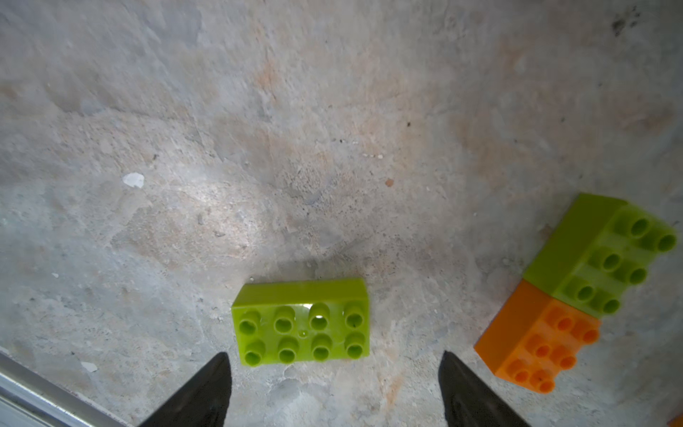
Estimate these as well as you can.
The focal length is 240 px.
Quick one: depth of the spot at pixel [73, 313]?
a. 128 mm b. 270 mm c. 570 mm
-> a
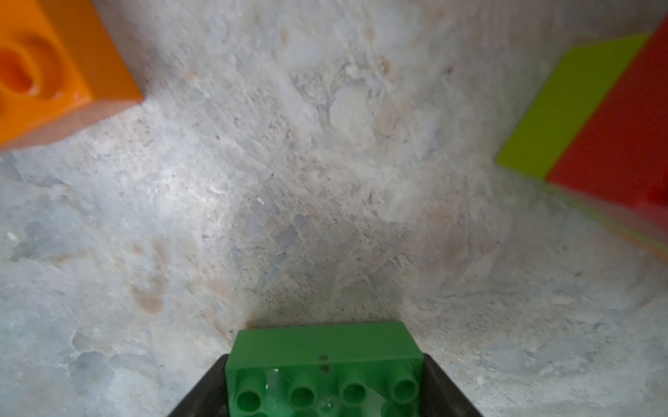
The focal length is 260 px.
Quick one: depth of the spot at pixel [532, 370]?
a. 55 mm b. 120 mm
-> b
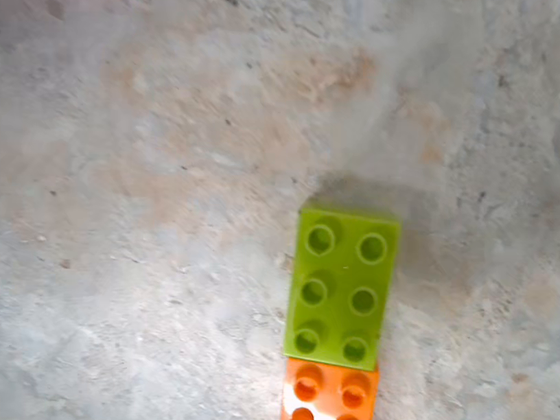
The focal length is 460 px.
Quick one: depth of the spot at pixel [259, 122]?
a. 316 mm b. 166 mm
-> b
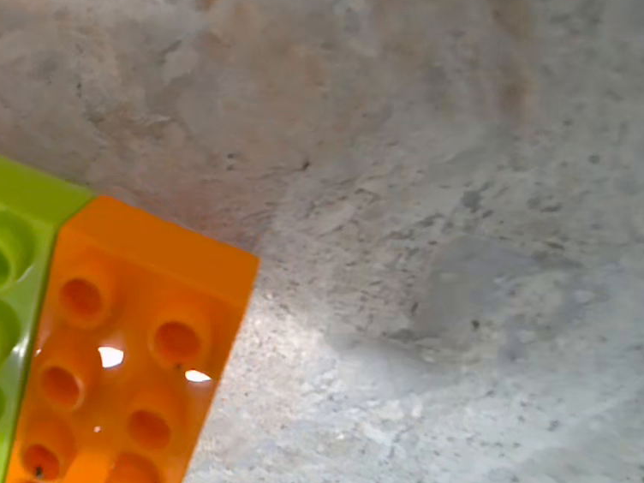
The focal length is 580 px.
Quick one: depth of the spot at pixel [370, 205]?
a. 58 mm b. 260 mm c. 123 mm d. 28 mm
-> c
